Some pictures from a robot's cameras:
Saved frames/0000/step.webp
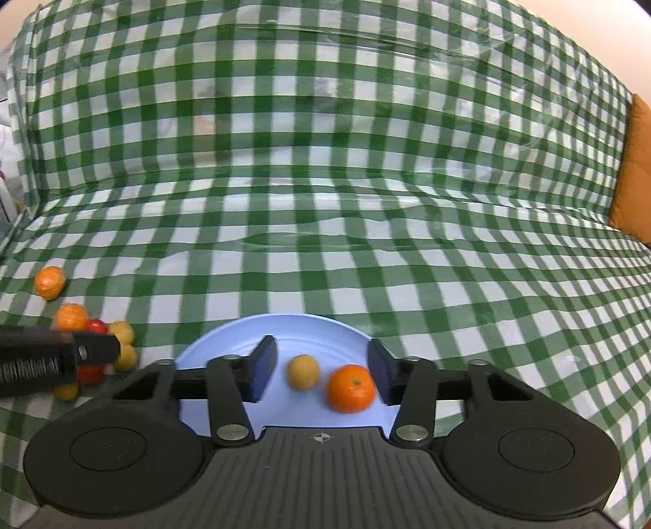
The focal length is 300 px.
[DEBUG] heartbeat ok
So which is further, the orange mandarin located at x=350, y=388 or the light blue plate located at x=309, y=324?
the light blue plate
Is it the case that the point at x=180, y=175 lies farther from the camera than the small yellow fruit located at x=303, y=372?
yes
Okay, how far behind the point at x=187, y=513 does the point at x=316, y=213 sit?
35.6 cm
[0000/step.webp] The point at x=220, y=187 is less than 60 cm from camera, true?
yes
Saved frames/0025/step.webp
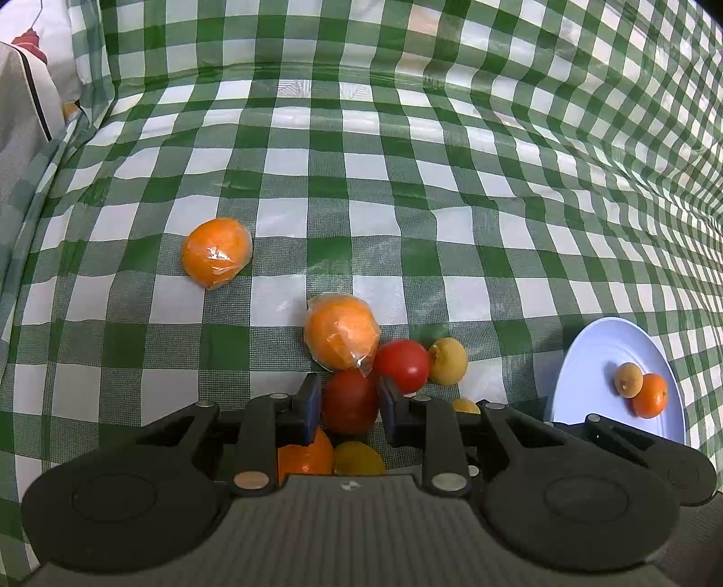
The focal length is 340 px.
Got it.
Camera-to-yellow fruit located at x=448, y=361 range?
17.4 cm
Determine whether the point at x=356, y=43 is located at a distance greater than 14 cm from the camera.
yes
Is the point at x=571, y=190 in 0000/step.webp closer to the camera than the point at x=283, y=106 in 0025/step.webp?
no
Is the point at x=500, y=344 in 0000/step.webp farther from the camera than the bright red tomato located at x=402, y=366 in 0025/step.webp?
yes
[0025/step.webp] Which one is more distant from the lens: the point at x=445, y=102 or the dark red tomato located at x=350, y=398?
the point at x=445, y=102
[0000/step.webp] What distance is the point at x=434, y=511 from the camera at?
3.5 cm
